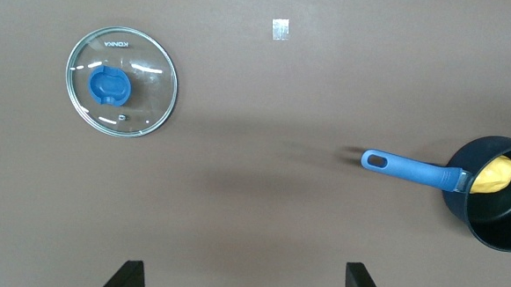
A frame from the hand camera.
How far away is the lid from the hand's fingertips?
405 mm.
